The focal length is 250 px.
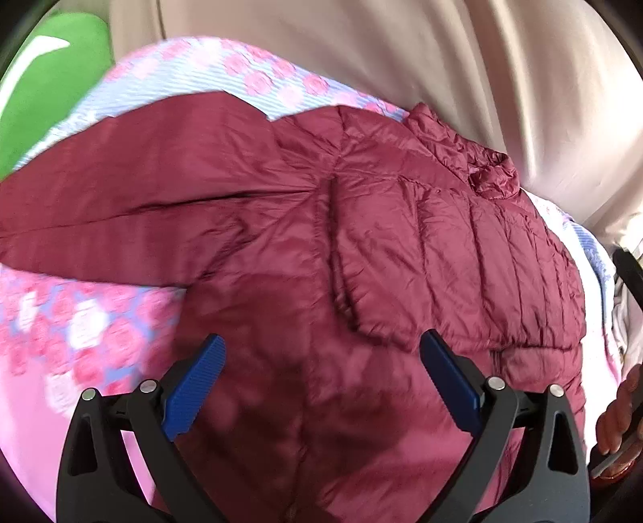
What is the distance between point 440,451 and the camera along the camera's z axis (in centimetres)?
10.4

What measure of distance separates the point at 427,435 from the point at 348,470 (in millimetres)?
51

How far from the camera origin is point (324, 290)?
0.150 meters

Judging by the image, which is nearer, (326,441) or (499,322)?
(326,441)

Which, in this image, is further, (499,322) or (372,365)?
(499,322)

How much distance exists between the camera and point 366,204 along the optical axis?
189 millimetres

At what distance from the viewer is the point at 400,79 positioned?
0.256m

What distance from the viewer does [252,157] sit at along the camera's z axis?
18.2 cm

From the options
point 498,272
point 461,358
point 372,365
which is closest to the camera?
point 461,358

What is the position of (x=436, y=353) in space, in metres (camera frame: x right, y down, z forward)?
(0.049, 0.038, 0.091)

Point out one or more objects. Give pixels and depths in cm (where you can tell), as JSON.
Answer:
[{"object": "beige curtain", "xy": [402, 52]}, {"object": "dark red quilted puffer jacket", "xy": [281, 250], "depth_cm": 15.7}, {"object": "green cushion", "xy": [48, 81]}]

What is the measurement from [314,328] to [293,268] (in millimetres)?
39

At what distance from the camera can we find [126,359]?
115 mm

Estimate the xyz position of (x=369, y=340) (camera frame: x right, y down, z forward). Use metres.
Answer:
(0.029, 0.046, 0.139)

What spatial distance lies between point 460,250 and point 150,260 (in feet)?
0.778

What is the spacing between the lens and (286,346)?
5.03 inches

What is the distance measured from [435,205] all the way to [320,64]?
0.813ft

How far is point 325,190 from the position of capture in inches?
7.49
